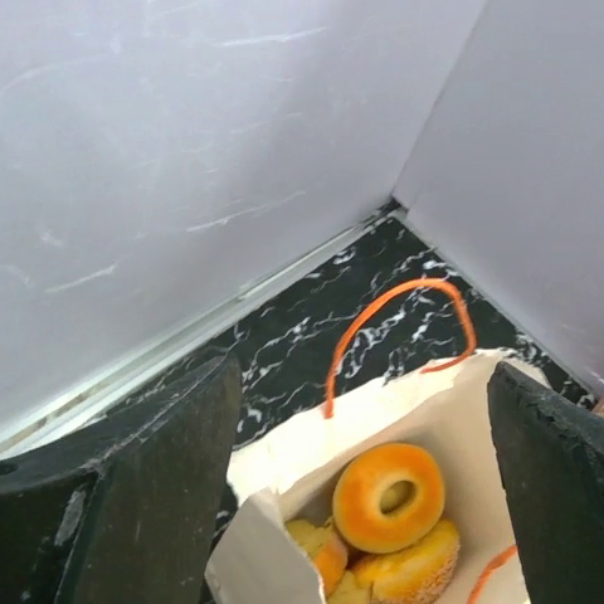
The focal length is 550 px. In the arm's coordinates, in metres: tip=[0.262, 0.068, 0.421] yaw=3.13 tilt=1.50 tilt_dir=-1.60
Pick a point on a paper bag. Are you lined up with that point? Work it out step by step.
Paper bag: at (251, 569)
Spot straight below the gripper: (260, 527)
Offset right in the picture: about 0.007 m
Offset up in the picture: about -0.008 m
Picture right, in the arm's axes = (cos(yaw), sin(yaw)) = (cos(3.13), sin(3.13)) = (-1.000, 0.012)
Picture up, in the arm's axes = (-sin(yaw), cos(yaw)) = (-0.012, -1.000)
Move = offset right * picture right + offset up * picture up = 0.007 * (-1.000, 0.012) + (-0.008) * (-0.012, -1.000) = (-0.007, 0.008) m
Target = tip + move = (0.262, 0.068) + (-0.007, 0.008) = (0.255, 0.076) m
Length of the move = sqrt((-0.007)^2 + 0.008^2) = 0.011 m
Lined up (within 0.02 m)? 0.011 < 0.02, so yes
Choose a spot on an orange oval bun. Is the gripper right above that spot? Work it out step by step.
Orange oval bun: at (376, 531)
Spot straight below the gripper: (260, 527)
Offset right in the picture: about 0.111 m
Offset up in the picture: about 0.036 m
Picture right, in the arm's axes = (cos(yaw), sin(yaw)) = (cos(3.13), sin(3.13)) = (-1.000, 0.012)
Picture up, in the arm's axes = (-sin(yaw), cos(yaw)) = (-0.012, -1.000)
Move = offset right * picture right + offset up * picture up = 0.111 * (-1.000, 0.012) + 0.036 * (-0.012, -1.000) = (-0.111, -0.035) m
Target = tip + move = (0.262, 0.068) + (-0.111, -0.035) = (0.151, 0.033) m
Length of the move = sqrt((-0.111)^2 + (-0.035)^2) = 0.116 m
Lined up (within 0.02 m)? 0.116 >= 0.02, so no
